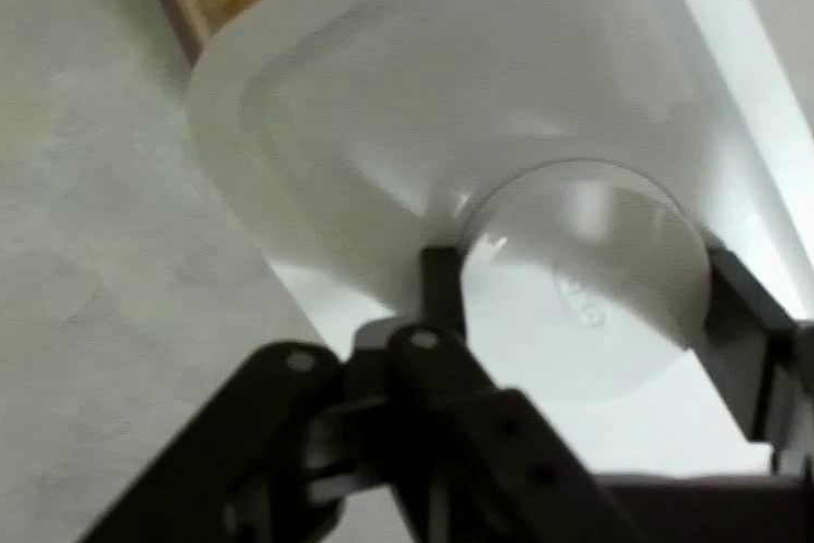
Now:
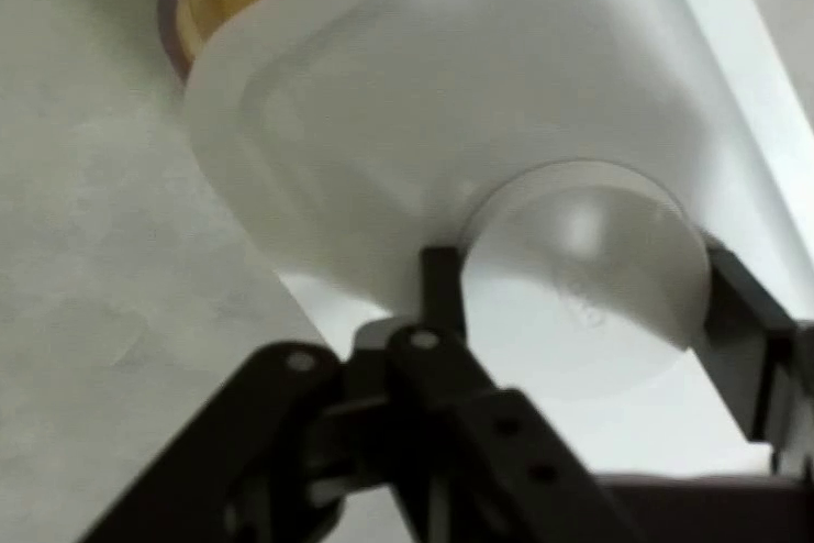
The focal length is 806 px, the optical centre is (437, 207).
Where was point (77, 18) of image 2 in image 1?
out of view
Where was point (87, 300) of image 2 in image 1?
[44, 252]
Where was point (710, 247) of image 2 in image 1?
moved
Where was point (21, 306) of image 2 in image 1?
out of view
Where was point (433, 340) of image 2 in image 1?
on the gripper
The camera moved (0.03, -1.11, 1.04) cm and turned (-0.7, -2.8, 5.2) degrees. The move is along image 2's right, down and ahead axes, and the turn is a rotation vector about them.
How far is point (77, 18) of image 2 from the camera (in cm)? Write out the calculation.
In image 1: out of view, so can't triangulate
Estimated depth ≈ 30.8 cm
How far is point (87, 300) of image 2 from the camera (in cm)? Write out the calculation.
In image 1: (44, 252)
Lens distortion: small
Without the rotation = (44, 252) rotated by (0.7, 2.8, -5.2) degrees = (97, 274)
Parallax in y = 274 − 300 = -26 px
Pixels from centre = 274 − 207 = 67 px
Depth = (focal length × move down − pixels from centre × move ahead) / parallax = (806 × (-1.11) − 67 × 1.04) / (-26) = (-894.66 − 69.68) / (-26) = -964.34 / (-26) = 37.1 cm
